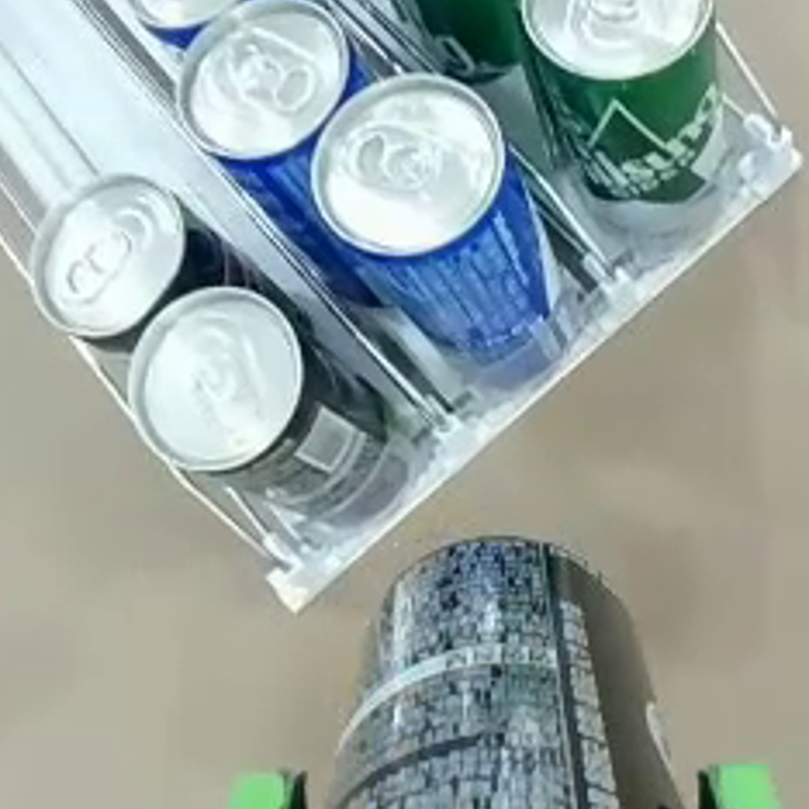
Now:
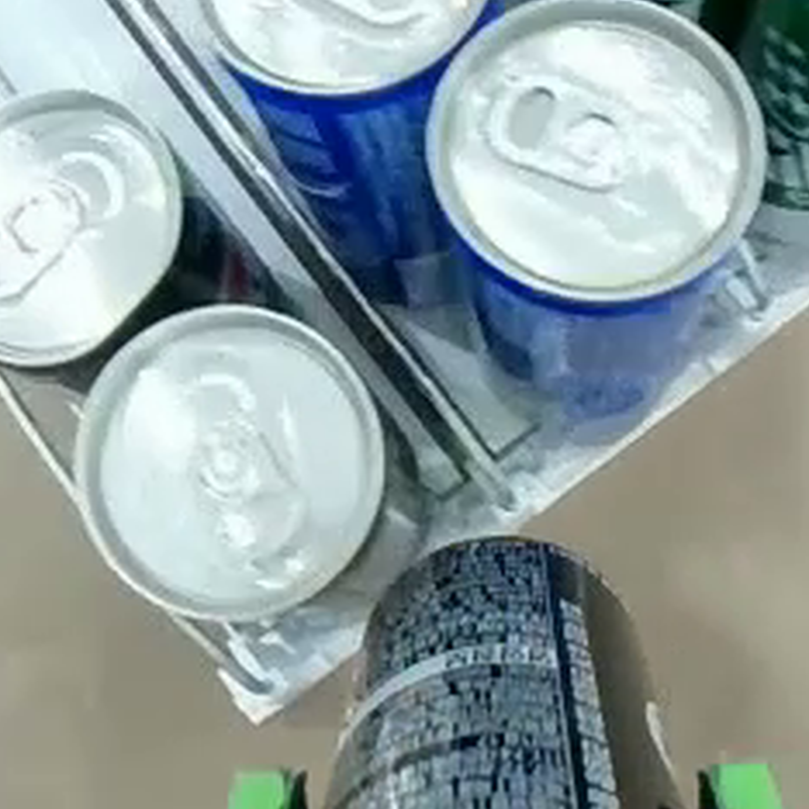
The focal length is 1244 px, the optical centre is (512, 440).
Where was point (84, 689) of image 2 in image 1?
[177, 603]
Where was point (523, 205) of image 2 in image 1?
[372, 208]
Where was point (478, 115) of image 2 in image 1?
[341, 158]
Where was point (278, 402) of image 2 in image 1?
[243, 340]
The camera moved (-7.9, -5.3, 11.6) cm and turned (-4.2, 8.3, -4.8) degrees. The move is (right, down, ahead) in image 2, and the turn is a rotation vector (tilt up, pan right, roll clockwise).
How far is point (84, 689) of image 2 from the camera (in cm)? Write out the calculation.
In image 1: (177, 603)
Lens distortion: too large to triangulate
Estimated depth ≈ 32.2 cm
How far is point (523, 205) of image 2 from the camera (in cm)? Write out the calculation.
In image 1: (372, 208)
Lens distortion: small
Without the rotation = (372, 208) rotated by (4.2, -8.3, 4.8) degrees = (206, 85)
Parallax in x = 206 - 523 = -317 px
Pixels from centre = 206 - 512 = -306 px
Depth = (focal length × move right - pixels from centre × move ahead) / parallax = (1244 × (-7.9) - (-306) × 11.6) / (-317) = (-9827.6 - (-3549.6)) / (-317) = -6278 / (-317) = 19.8 cm
